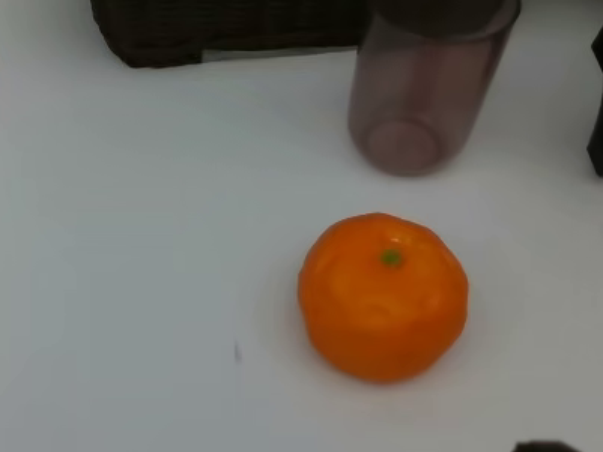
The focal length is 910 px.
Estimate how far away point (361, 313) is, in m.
0.39
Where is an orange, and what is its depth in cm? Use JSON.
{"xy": [384, 296], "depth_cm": 39.2}
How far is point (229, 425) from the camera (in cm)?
41.3
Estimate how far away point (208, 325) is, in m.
0.45
